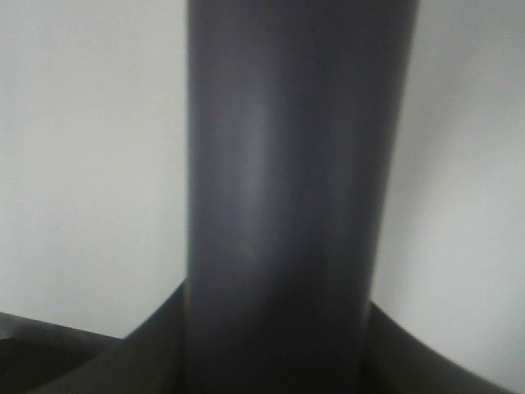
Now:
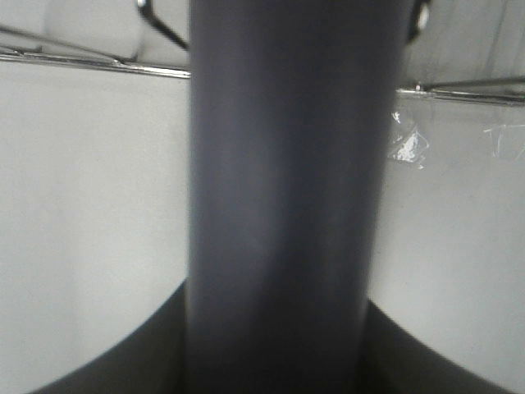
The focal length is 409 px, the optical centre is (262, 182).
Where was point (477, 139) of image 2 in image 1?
out of view
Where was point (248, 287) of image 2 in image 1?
moved
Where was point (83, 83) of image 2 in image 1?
out of view
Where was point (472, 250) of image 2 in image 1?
out of view
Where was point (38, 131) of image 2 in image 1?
out of view
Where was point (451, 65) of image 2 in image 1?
out of view
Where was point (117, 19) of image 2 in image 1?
out of view
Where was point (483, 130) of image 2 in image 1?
out of view
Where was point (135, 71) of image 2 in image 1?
out of view
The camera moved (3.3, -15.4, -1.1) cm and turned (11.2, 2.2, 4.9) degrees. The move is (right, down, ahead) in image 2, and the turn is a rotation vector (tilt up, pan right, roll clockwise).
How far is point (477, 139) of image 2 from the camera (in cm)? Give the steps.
Same point in image 1: out of view, so can't triangulate
Estimated depth ≈ 16.3 cm
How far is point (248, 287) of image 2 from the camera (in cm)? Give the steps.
Same point in image 1: it moved, so can't triangulate
Estimated depth ≈ 7.4 cm
